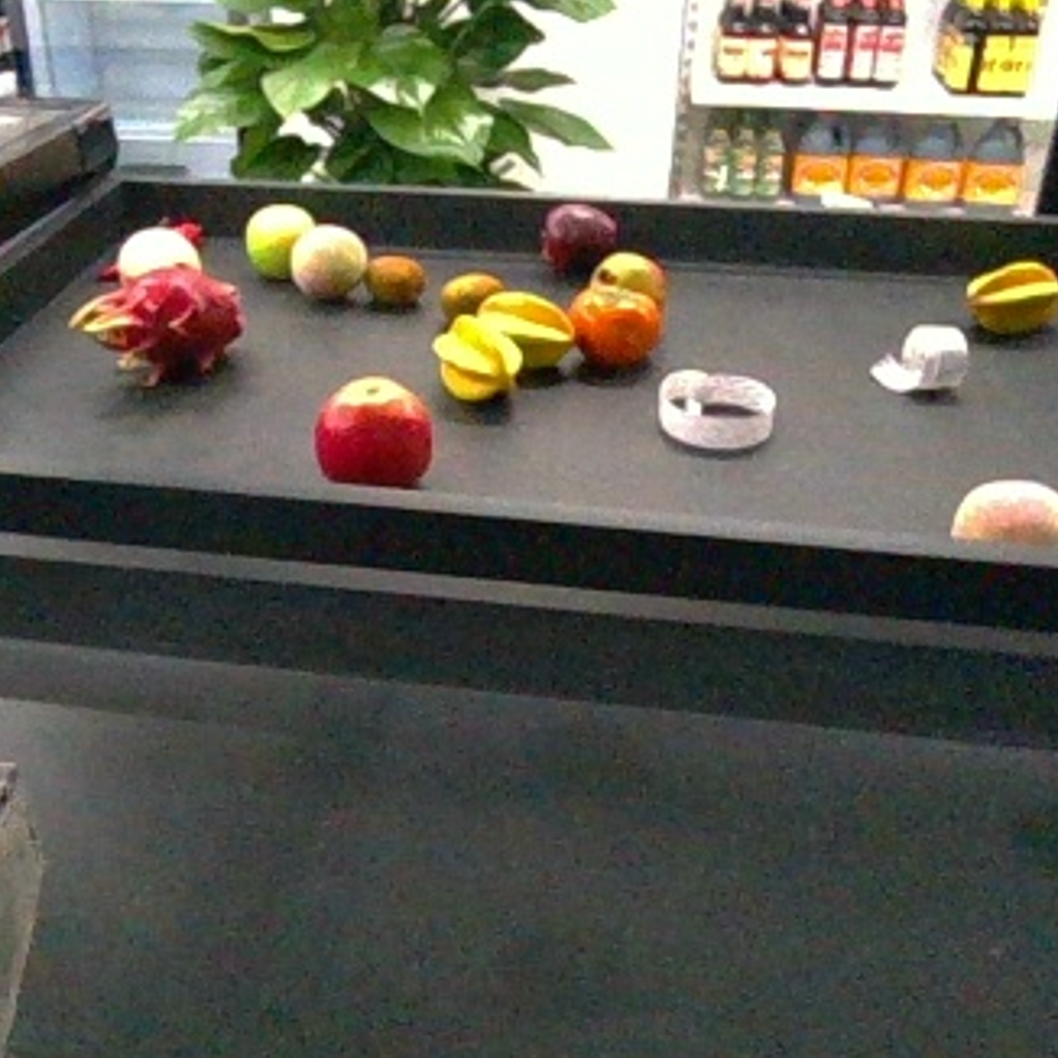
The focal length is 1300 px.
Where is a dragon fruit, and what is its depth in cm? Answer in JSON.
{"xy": [167, 319], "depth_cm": 117.2}
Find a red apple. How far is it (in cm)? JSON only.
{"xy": [371, 423], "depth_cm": 101.1}
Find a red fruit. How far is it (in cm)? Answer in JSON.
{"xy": [579, 238], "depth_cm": 140.5}
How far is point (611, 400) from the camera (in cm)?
116.3
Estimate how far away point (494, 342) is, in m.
1.16
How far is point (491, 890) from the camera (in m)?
0.69
